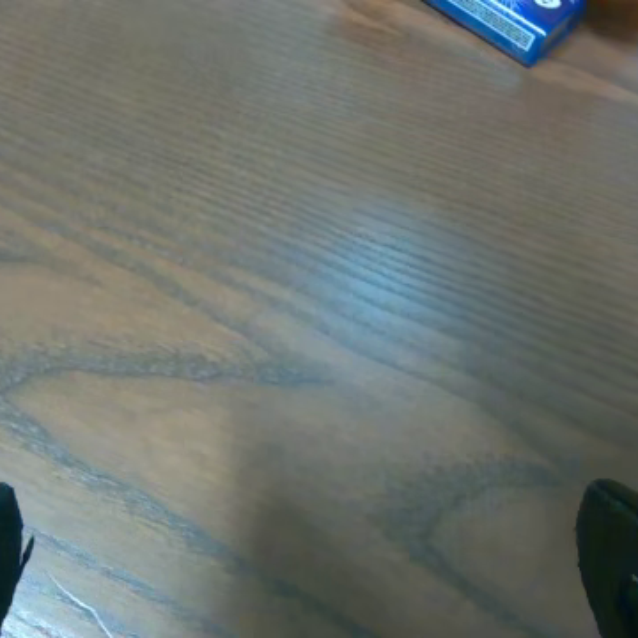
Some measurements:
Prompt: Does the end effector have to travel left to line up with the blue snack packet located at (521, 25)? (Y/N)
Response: N

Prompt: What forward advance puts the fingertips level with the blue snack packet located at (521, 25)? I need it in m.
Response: 0.216 meters

